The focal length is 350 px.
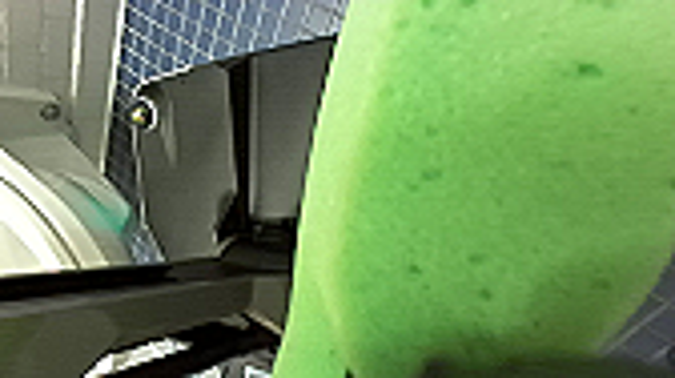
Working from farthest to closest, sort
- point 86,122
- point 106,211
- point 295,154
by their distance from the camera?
point 86,122 → point 106,211 → point 295,154

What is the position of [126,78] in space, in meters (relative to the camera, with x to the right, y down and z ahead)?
(-0.577, -0.326, 1.001)

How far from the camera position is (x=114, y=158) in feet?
3.725

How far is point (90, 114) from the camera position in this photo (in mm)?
1028

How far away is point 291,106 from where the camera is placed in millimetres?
500

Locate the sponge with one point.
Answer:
(484,182)

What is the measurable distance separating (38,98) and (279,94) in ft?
2.466

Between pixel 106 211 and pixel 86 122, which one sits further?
pixel 86 122

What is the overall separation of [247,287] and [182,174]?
1.069 ft

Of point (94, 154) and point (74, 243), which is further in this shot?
point (94, 154)

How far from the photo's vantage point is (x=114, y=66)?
1003 millimetres

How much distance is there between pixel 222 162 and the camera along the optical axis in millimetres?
523

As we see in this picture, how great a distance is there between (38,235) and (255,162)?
1.177 ft

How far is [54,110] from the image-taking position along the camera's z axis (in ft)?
2.978

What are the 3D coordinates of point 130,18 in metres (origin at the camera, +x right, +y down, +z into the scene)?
(-0.525, -0.463, 0.928)

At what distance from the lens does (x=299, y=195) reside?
1.644ft

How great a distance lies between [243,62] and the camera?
1.694ft

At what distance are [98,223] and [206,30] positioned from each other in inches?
19.64
